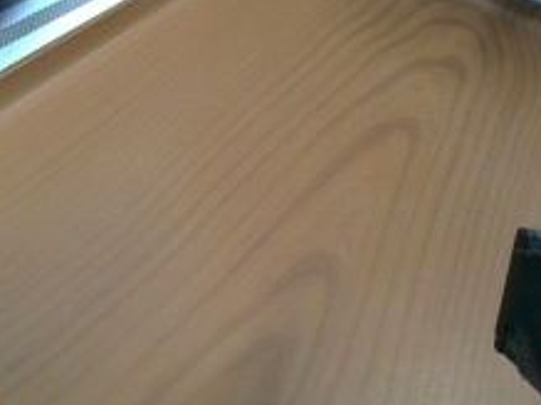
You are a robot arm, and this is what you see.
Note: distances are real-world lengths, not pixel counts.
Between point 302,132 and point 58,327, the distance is 5.3 inches.
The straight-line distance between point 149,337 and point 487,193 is 6.2 inches.
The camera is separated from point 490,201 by 9.4 inches.
